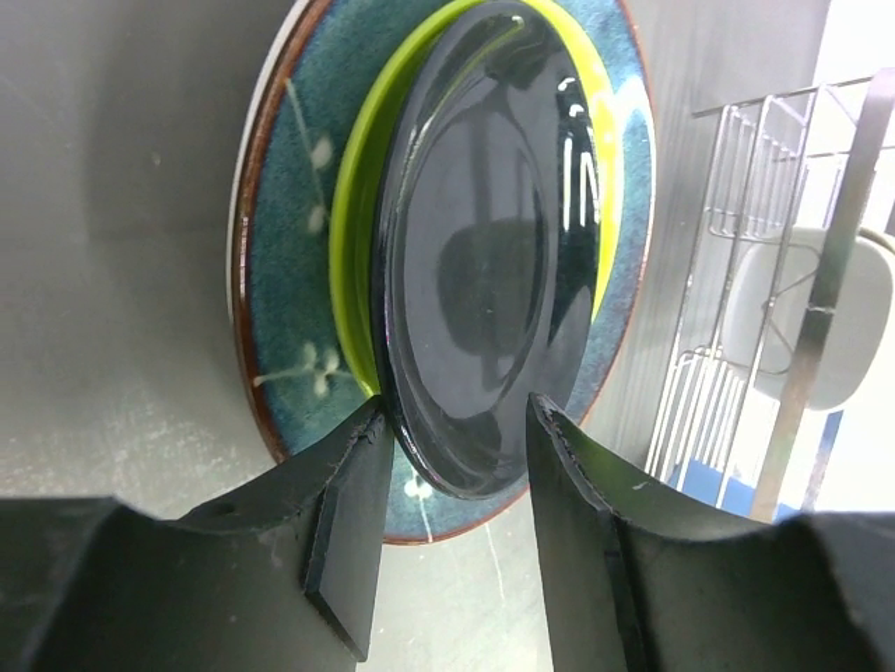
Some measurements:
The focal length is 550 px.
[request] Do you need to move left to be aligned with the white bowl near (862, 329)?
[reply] no
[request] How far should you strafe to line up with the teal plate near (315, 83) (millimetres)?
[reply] left by 33 millimetres
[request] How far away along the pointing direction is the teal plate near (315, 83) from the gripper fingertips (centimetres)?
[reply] ~4.2 centimetres
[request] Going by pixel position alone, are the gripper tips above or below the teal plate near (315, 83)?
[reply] below
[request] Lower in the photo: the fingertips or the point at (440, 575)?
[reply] the point at (440, 575)
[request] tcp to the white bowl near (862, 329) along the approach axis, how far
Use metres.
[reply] ~0.105 metres
